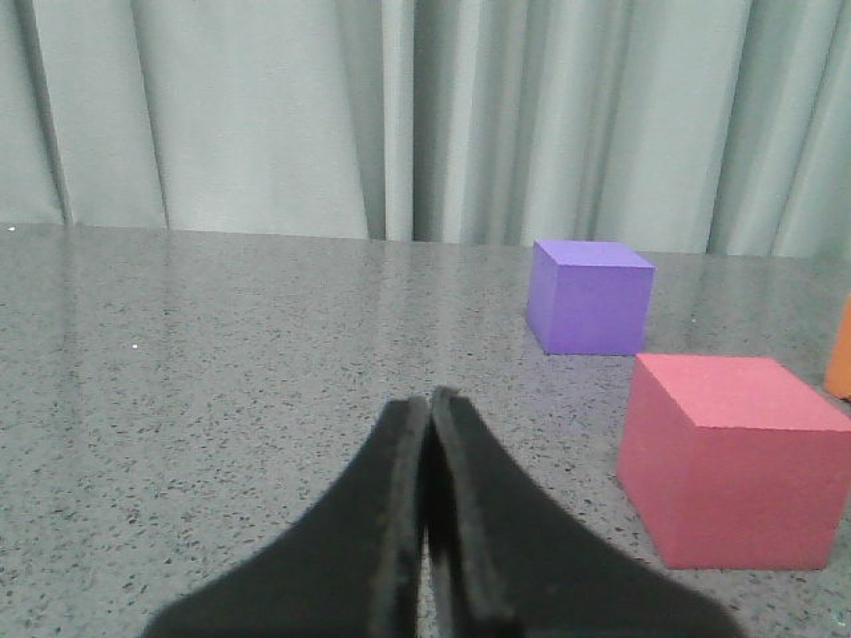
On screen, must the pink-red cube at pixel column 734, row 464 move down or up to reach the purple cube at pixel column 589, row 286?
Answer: up
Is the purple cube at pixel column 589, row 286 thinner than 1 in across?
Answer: no
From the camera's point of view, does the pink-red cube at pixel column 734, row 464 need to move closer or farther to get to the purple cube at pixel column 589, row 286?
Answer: farther
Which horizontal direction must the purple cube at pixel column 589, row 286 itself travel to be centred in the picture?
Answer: left
